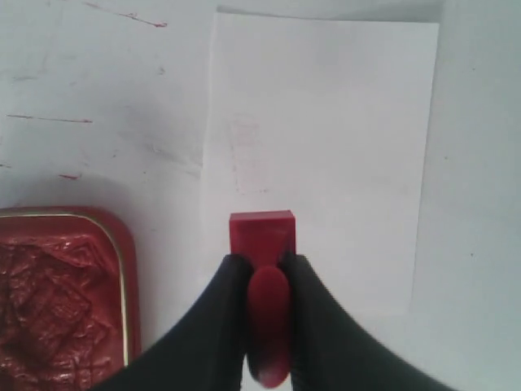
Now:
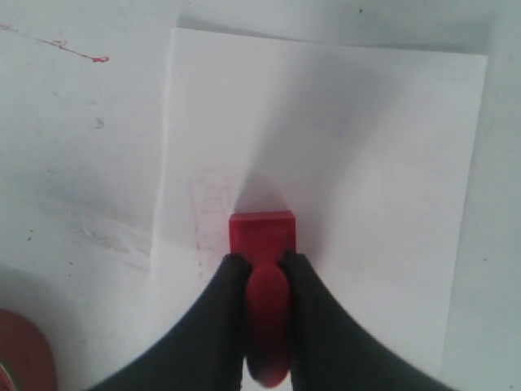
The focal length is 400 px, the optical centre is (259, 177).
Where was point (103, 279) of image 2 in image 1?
[168, 185]
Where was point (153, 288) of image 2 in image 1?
[202, 190]
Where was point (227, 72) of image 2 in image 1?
[247, 39]
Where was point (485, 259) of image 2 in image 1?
[432, 162]
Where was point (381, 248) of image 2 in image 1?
[358, 157]
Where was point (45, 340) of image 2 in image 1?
[130, 227]
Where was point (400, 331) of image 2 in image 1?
[374, 215]
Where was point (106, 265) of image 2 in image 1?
[169, 175]
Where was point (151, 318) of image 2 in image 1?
[201, 211]
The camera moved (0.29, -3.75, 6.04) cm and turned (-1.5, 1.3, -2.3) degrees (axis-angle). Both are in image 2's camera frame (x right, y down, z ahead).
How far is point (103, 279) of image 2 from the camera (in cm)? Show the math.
In image 1: (168, 185)
Lens distortion: small
Without the rotation = (168, 185) rotated by (1.5, -1.3, 2.3) degrees = (158, 171)
Disparity in y = 171 - 279 = -108 px
Pixels from centre = 171 - 177 = -6 px
Depth = (focal length * move down - pixels from centre * move ahead) / disparity = (400 * (-3.75) - (-6) * 6.04) / (-108) = (-1500 - (-36.24)) / (-108) = -1463.76 / (-108) = 13.6 cm
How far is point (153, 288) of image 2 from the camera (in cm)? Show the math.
In image 1: (202, 190)
Lens distortion: small
Without the rotation = (202, 190) rotated by (1.5, -1.3, 2.3) degrees = (192, 177)
Disparity in y = 177 - 288 = -111 px
Pixels from centre = 177 - 177 = 0 px
Depth = (focal length * move down - pixels from centre * move ahead) / disparity = (400 * (-3.75) - 0 * 6.04) / (-111) = (-1500 - 0) / (-111) = -1500 / (-111) = 13.5 cm
